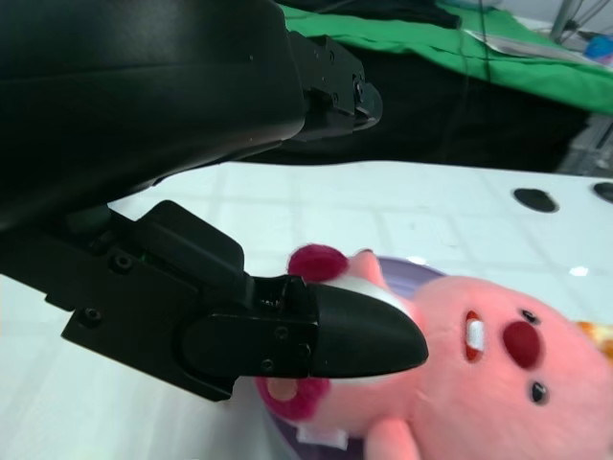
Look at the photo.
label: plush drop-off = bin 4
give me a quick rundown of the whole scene A black gripper reaches in from the left over a pink plush toy resting on a purple round dish or similar. They're on a white surface with faint grid lines. Behind it there's black and green fabric with some blurry clutter.
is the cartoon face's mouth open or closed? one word Open
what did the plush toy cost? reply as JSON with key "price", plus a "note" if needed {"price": null, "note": "can't tell the price from a photo"}
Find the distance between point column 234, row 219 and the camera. Approximately 15.8 inches.
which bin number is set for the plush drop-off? The plush drop-off is set to bin 4.
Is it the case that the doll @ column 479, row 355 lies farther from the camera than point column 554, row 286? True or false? False.
